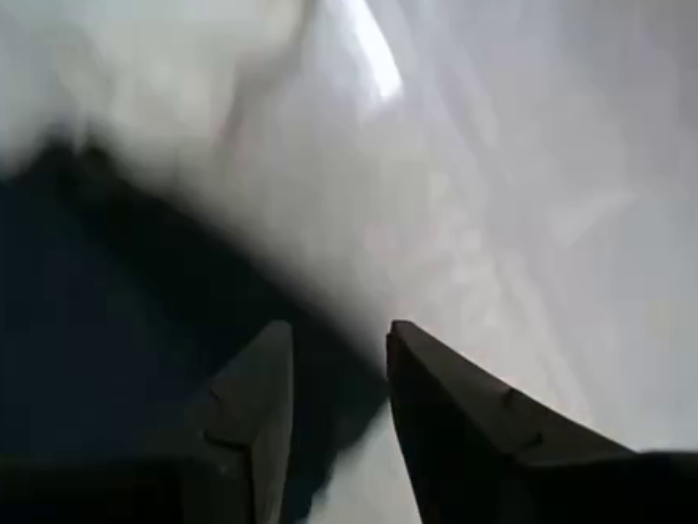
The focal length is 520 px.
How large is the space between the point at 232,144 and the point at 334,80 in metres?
0.06

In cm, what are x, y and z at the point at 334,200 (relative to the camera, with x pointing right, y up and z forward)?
(-0.8, 2.9, 24.6)

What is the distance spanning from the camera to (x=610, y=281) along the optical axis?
26.2 cm

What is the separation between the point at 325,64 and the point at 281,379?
18.9 cm

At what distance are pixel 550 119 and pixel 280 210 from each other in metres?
0.13

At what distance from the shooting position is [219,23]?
0.23 m

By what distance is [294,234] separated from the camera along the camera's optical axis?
243 mm

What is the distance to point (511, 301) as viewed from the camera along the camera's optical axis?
0.26 m

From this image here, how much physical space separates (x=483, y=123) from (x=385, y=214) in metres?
0.06

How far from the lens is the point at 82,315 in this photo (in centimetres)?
19.3

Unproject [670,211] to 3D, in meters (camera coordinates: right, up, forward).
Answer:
(0.147, 0.023, 0.257)

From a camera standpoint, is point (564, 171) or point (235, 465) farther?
point (564, 171)

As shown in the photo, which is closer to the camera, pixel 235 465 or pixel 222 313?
pixel 235 465

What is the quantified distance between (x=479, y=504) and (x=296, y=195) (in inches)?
7.51

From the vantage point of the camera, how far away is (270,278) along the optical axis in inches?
8.95

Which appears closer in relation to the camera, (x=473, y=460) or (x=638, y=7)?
(x=473, y=460)

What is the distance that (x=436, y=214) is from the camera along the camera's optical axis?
25.1 centimetres

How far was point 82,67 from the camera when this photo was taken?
224 mm

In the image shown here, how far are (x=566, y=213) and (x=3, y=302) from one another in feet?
0.81

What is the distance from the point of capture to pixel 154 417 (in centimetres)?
19.4

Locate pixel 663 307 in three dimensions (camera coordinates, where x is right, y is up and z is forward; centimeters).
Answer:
(15.0, -2.2, 26.8)
